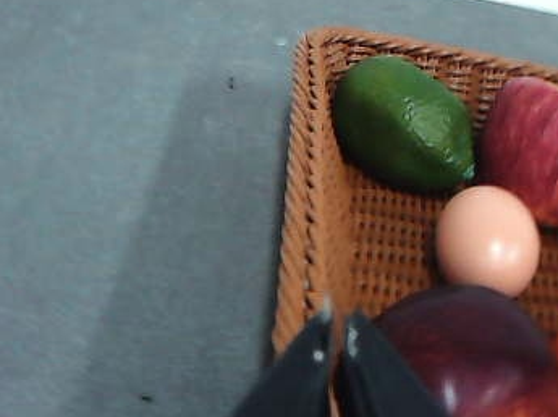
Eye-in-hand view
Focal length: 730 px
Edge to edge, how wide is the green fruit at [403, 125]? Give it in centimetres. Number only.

8.3

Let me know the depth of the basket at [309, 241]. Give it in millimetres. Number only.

240

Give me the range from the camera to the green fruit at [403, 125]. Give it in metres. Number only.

0.354

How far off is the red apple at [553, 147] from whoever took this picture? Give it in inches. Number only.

13.4

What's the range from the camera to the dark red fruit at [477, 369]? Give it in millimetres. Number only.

204

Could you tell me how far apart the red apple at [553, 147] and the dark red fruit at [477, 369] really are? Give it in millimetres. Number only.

162

